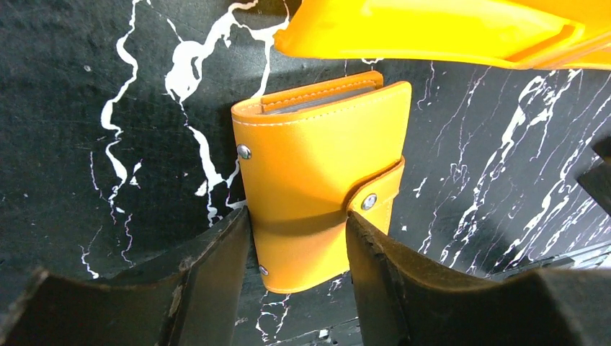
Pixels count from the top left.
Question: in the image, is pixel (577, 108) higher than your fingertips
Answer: Yes.

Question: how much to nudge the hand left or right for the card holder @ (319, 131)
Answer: 0.010 m right.

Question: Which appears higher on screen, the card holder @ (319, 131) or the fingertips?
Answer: The card holder @ (319, 131).

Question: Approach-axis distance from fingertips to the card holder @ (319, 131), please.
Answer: 0.005 m.

